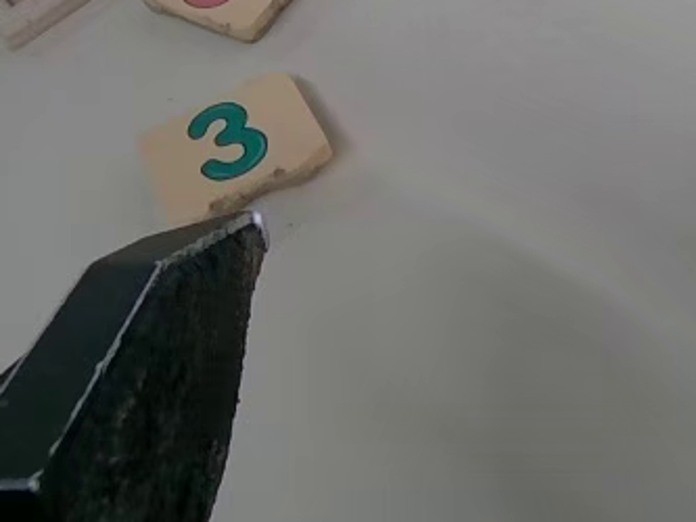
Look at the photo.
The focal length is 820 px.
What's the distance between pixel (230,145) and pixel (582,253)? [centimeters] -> Approximately 7.7 centimeters.
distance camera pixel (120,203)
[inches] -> That's 6.9 inches.
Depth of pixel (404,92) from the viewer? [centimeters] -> Depth: 17.5 centimeters.
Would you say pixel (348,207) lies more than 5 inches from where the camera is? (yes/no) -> yes
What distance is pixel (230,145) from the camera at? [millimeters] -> 175 millimeters.
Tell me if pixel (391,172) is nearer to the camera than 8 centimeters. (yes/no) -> no
